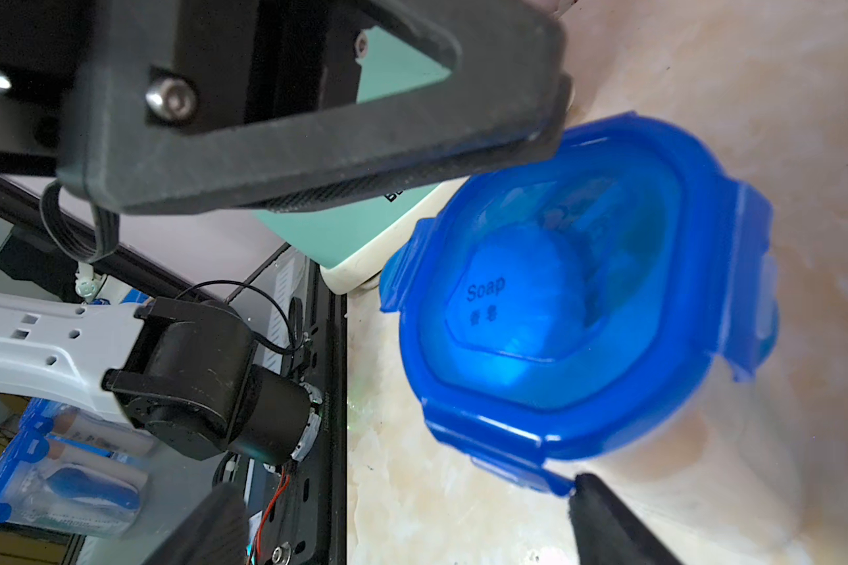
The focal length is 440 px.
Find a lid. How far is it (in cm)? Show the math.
Pixel: (587, 271)
Edge pixels: (419, 396), (754, 190)
Size in pixels = √((754 − 419)² + (396 − 190)²) = 393 px
True size ≈ 8.5 cm
Depth = focal length × true size ÷ size in pixels = 440 × 8.5 ÷ 393 = 9.5 cm
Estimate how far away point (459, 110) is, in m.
0.07
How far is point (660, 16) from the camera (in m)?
0.34
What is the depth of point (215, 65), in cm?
8.4
